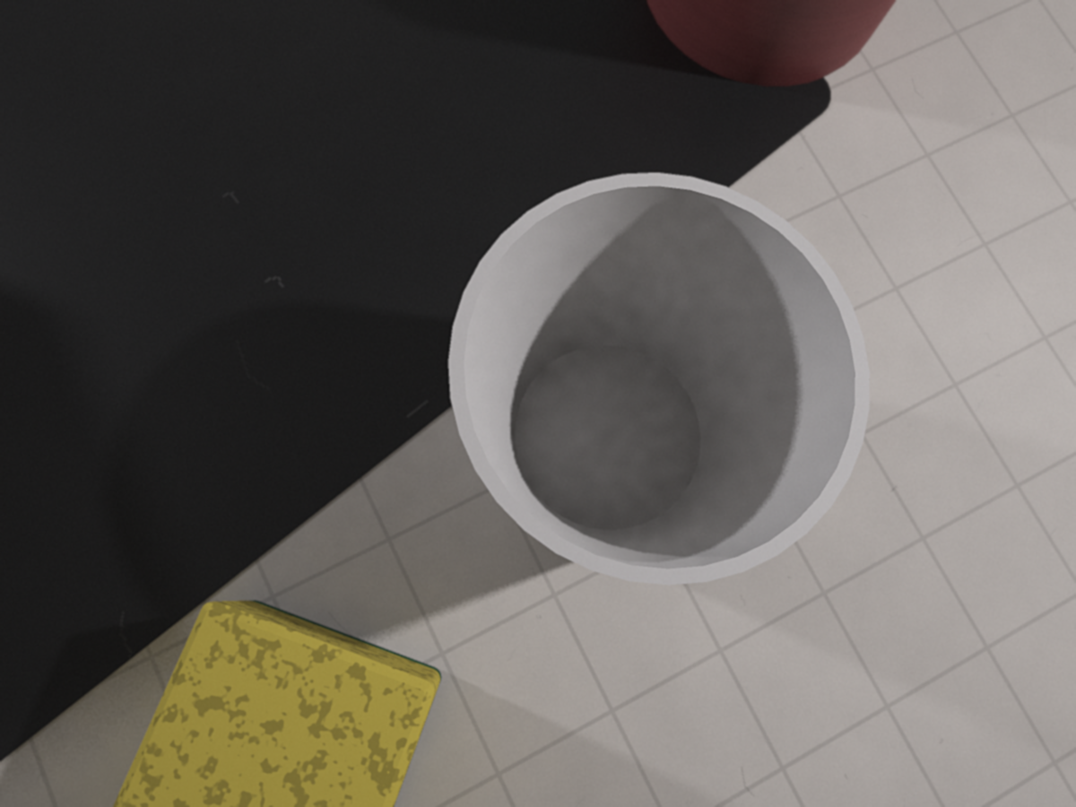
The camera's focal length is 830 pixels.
Operator: Estimate depth: the cup at x=659, y=378. Reply in plain English.
Robot: Maybe 24.4 centimeters.
Operator: Estimate depth: the spot at pixel x=689, y=657. Reply in plain English.
Robot: Maybe 23.1 centimeters.
Operator: Estimate depth: the spot at pixel x=565, y=262. Reply in plain English.
Robot: Maybe 19.5 centimeters.
Operator: Estimate depth: the spot at pixel x=530, y=277. Reply in plain English.
Robot: Maybe 19.0 centimeters.
Operator: Estimate depth: the spot at pixel x=398, y=657. Reply in plain English.
Robot: Maybe 21.5 centimeters.
Operator: Estimate depth: the spot at pixel x=786, y=3. Reply in plain English.
Robot: Maybe 23.5 centimeters.
